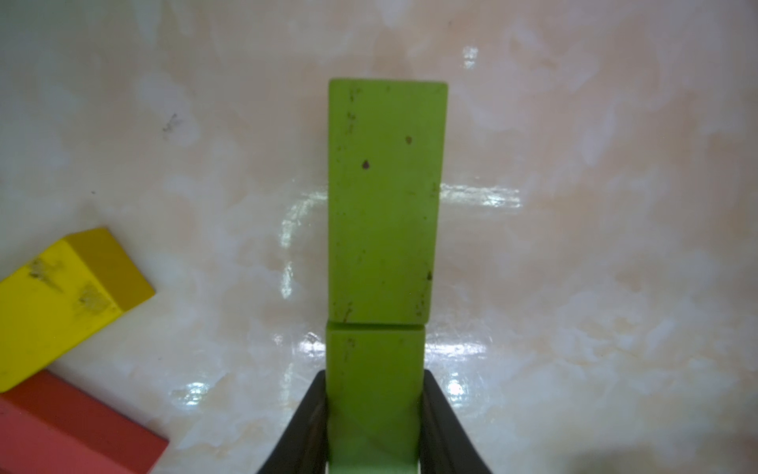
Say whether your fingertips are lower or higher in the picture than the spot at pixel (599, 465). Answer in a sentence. In the picture, the fingertips appear higher than the spot at pixel (599, 465).
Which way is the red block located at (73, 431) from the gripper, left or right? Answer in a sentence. To center on the red block located at (73, 431), the arm must translate left.
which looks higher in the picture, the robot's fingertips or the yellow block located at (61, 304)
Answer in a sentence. In the picture, the yellow block located at (61, 304) appears higher than the robot's fingertips.
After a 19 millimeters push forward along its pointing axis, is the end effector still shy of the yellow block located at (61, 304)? no
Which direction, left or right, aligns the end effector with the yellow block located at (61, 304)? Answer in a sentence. The yellow block located at (61, 304) lies to the gripper's left.
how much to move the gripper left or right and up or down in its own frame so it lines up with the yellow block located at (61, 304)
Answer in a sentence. In the gripper's own frame, pointing the fingers straight at the yellow block located at (61, 304) calls for a shift of 108 millimeters to the left and 26 millimeters up.
